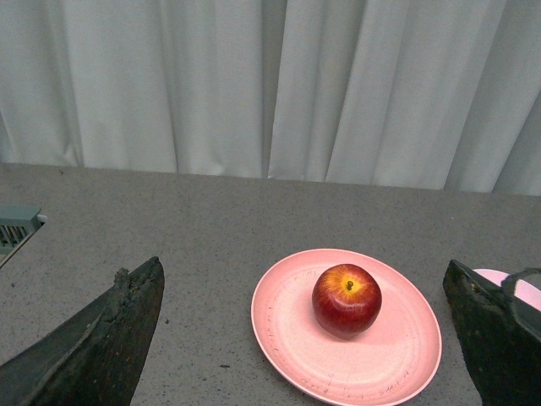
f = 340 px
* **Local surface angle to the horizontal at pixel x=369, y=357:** 2°
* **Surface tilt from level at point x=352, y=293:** 17°
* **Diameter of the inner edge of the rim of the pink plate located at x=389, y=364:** 21.2cm
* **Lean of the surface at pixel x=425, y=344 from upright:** 60°
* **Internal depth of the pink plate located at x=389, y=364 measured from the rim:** 2.3cm
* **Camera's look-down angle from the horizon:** 32°
